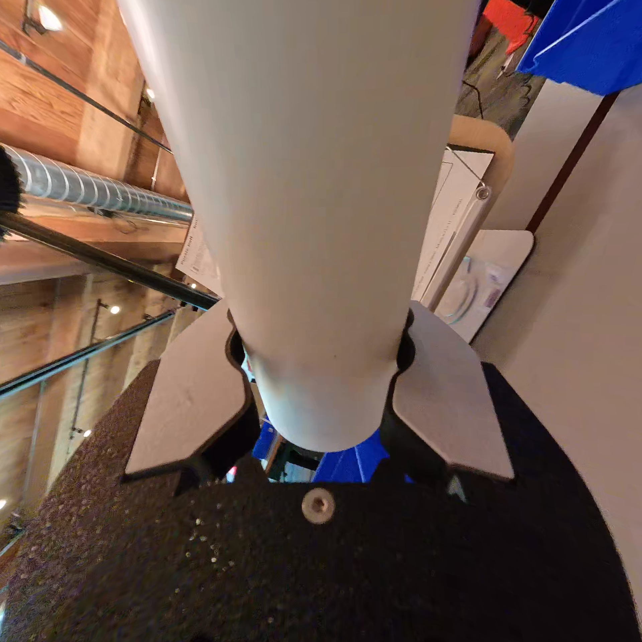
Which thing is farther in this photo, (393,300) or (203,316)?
(203,316)

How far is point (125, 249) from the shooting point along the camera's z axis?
2.923 metres

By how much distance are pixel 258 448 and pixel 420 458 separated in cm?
236.8

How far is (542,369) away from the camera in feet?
0.826

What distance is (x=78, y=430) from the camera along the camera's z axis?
14.062ft

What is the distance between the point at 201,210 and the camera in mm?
65

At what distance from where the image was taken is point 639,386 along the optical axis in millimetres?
182

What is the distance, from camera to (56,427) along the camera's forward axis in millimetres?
3501

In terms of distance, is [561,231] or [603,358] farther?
[561,231]

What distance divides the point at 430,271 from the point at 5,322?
3.918m

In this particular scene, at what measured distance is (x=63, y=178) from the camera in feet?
5.815

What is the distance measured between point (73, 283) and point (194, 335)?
3.966 meters

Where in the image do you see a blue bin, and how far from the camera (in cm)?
[590,41], 23.7 cm

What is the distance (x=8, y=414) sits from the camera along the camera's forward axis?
3.044 meters

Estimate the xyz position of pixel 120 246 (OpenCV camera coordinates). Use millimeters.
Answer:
(-2123, -788, 2852)

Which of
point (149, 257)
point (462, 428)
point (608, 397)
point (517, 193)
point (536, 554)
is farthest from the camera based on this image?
point (149, 257)

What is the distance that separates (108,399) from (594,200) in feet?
20.708

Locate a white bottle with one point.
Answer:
(312, 194)

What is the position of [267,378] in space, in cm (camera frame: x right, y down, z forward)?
(-2.0, 2.2, 10.3)
